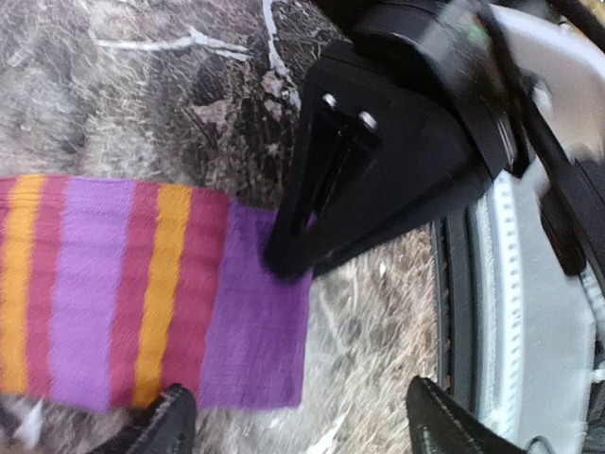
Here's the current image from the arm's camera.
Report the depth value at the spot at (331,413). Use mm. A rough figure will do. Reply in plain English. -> It's roughly 131 millimetres from the lens.
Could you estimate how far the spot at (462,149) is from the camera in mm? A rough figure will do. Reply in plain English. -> Estimated at 75 millimetres.
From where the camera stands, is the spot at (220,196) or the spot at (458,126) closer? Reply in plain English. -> Should be the spot at (458,126).
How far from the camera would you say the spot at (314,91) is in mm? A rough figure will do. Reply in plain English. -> Depth: 105 millimetres.
